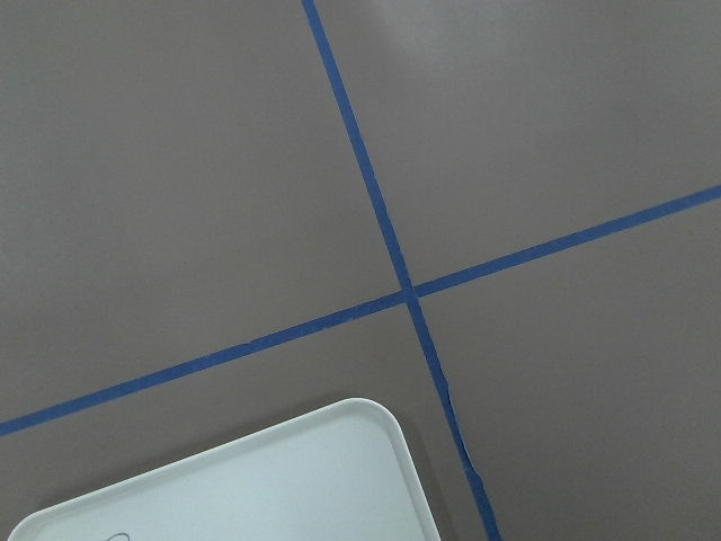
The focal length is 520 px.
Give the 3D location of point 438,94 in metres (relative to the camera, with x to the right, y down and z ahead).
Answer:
(0.066, -0.152, 0.443)

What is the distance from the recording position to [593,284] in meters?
0.409

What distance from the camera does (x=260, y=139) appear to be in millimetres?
444

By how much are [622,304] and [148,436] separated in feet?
1.246

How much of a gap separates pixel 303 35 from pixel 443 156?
165 millimetres

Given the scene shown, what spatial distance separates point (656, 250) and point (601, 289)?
0.054 metres

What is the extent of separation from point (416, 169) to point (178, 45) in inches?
9.41

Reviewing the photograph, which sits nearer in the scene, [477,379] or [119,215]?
[477,379]

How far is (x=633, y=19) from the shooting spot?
17.61 inches

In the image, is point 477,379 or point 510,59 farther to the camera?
point 510,59

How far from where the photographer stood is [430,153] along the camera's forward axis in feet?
1.425

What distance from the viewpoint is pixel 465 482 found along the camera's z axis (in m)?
0.387

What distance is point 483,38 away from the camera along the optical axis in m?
0.450

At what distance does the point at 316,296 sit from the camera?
1.368 feet

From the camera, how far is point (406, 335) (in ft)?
1.340

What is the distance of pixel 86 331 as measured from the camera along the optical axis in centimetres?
42.0

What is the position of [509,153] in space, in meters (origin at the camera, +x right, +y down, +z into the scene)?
(0.122, -0.099, 0.431)

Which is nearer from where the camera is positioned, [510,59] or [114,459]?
[114,459]

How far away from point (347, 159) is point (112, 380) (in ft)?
0.848

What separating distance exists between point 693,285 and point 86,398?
0.482 m

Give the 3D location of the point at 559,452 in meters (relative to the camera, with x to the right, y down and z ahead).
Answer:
(0.147, 0.132, 0.388)
